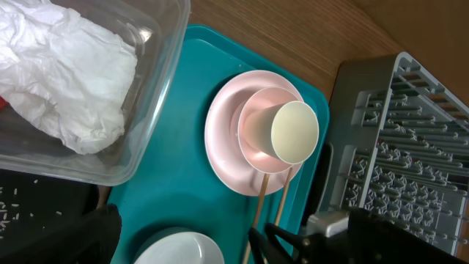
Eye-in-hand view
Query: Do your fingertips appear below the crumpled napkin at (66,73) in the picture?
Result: Yes.
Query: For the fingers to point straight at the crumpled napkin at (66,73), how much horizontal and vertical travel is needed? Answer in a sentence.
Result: The offset is 162 millimetres to the left and 24 millimetres up.
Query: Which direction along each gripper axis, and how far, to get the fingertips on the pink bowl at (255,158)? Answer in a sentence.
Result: Move the gripper 27 millimetres to the right, 102 millimetres down and 205 millimetres forward.
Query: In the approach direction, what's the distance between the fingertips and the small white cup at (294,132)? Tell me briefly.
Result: 189 millimetres more.
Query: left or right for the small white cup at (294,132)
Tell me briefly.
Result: Hmm, right.
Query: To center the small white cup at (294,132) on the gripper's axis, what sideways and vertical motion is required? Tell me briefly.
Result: Go 72 millimetres to the right and 54 millimetres down.
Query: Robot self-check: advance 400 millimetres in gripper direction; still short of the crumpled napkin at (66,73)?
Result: no
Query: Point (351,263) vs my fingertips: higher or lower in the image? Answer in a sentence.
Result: Point (351,263) is lower in the image.
